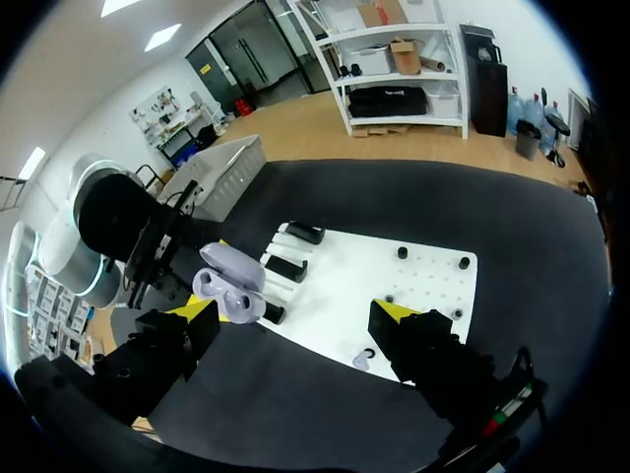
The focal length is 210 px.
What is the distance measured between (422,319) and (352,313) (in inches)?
6.19

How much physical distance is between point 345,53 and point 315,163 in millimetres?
1847

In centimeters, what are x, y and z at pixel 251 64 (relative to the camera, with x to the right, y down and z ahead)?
(-97.9, -320.6, 300.2)

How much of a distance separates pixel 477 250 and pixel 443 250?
5.2 cm

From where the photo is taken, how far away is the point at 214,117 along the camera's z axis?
377.6cm

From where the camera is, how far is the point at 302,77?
116.97 inches

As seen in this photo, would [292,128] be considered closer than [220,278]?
No

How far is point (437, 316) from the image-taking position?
0.067 metres

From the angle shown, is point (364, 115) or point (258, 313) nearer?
point (258, 313)

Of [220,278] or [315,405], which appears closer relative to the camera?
[220,278]

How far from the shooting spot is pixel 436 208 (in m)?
0.250

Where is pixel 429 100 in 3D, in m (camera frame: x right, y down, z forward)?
(1.061, -1.084, 1.240)

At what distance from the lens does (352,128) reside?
1871 millimetres

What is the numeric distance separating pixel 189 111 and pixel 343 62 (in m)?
3.634

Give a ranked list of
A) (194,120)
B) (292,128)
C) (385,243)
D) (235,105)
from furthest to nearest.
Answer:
(235,105)
(194,120)
(292,128)
(385,243)

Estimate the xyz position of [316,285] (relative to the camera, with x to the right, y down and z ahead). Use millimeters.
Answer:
(18, 69, 255)

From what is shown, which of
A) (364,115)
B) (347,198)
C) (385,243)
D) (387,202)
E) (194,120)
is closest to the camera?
(385,243)

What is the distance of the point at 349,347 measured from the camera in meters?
0.193

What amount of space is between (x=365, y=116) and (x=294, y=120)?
1.245m

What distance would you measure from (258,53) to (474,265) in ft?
14.144

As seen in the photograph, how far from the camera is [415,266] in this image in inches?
8.48

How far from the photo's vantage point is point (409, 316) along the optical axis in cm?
7.7

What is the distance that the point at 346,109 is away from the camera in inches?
67.13
